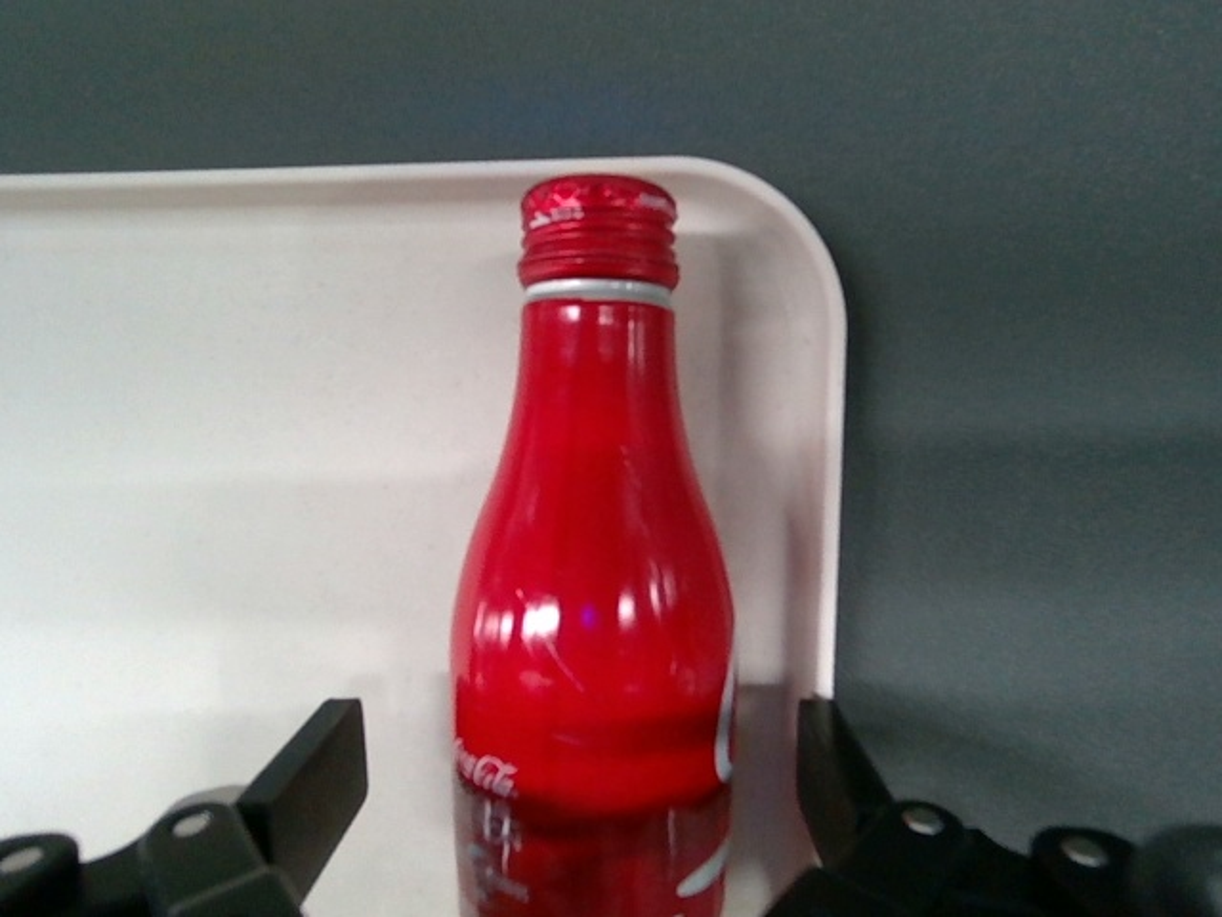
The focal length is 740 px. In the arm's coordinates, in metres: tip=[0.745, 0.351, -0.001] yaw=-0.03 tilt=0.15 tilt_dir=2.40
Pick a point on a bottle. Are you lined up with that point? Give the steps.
Bottle: pixel (596, 574)
Going straight down, the gripper lands at: (573, 712)
Offset right in the image ≈ 0.010 m
Offset up in the image ≈ 0.035 m
Image right, in the arm's axes = (cos(yaw), sin(yaw)) = (cos(-0.03), sin(-0.03)) = (1.000, -0.030)
Image up, in the arm's axes = (-sin(yaw), cos(yaw)) = (0.030, 1.000)
Move = offset right * image right + offset up * image up = 0.010 * (1.000, -0.030) + 0.035 * (0.030, 1.000) = (0.011, 0.035) m
Target = tip + move = (0.745, 0.351) + (0.011, 0.035) = (0.756, 0.386) m
Distance to move = sqrt(0.011^2 + 0.035^2) = 0.037 m
Lined up (within 0.02 m)? 0.037 >= 0.02, so no
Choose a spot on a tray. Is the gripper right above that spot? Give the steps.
Tray: pixel (230, 423)
Going straight down, the gripper lands at: (573, 712)
Offset right in the image ≈ -0.081 m
Offset up in the image ≈ 0.064 m
Image right, in the arm's axes = (cos(yaw), sin(yaw)) = (cos(-0.03), sin(-0.03)) = (1.000, -0.030)
Image up, in the arm's axes = (-sin(yaw), cos(yaw)) = (0.030, 1.000)
Move = offset right * image right + offset up * image up = -0.081 * (1.000, -0.030) + 0.064 * (0.030, 1.000) = (-0.079, 0.066) m
Target = tip + move = (0.745, 0.351) + (-0.079, 0.066) = (0.666, 0.417) m
Distance to move = sqrt((-0.079)^2 + 0.066^2) = 0.103 m
Lined up (within 0.02 m)? 0.103 >= 0.02, so no
